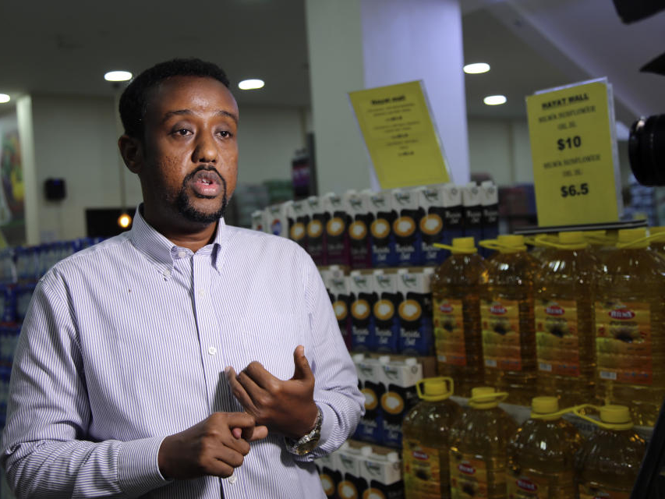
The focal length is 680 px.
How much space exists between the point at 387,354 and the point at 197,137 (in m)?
1.43

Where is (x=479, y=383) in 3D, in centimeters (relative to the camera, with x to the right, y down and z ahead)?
(49, 45, 224)

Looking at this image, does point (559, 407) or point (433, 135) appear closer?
point (559, 407)

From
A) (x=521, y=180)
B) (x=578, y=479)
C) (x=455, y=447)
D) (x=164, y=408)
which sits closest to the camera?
(x=164, y=408)

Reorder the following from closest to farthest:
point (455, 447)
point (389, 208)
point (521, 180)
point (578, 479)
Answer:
point (578, 479) < point (455, 447) < point (389, 208) < point (521, 180)

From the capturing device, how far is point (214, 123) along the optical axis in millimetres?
1426

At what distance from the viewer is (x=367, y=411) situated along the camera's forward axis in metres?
2.58

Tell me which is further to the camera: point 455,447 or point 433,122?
point 433,122

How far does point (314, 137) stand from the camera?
14.2 ft

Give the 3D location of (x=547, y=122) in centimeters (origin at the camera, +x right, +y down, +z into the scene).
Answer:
(68, -40, 214)

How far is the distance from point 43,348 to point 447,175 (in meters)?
1.77

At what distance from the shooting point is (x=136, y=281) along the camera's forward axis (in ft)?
4.57

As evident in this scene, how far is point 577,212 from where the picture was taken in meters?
2.11

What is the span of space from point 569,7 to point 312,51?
2.74 meters

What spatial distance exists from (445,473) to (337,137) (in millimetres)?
2366

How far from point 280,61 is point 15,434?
284 inches

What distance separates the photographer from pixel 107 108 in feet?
31.0

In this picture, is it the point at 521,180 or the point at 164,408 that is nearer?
the point at 164,408

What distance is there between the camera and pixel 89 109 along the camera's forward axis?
30.5ft

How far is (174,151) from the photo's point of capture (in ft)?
4.57

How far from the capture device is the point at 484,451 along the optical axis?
2051 mm

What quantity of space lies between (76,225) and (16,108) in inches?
74.3

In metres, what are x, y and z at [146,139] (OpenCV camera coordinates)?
(-0.39, -0.23, 1.43)
